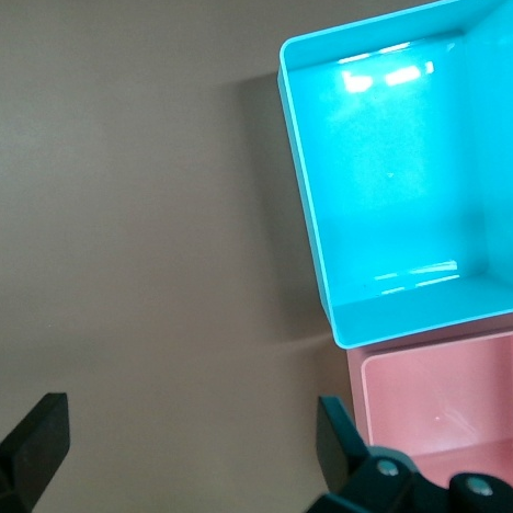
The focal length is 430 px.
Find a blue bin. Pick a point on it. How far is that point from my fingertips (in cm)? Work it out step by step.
Where the fingertips would meet: at (196, 406), depth ≈ 16.4 cm
Blue bin: at (414, 117), depth ≈ 50.3 cm
Forward = object depth − fingertip depth = 50.3 − 16.4 = 33.9 cm
Right of the fingertips ≈ 23.8 cm
Down from the fingertips ≈ -21.9 cm
Total distance = √(forward² + right² + down²) = √(33.9² + 23.8² + (-21.9)²) = 46.9 cm
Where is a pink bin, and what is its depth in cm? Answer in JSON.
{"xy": [474, 397], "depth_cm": 57.8}
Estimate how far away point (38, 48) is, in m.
0.482
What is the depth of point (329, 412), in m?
0.132
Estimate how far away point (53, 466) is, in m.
0.137
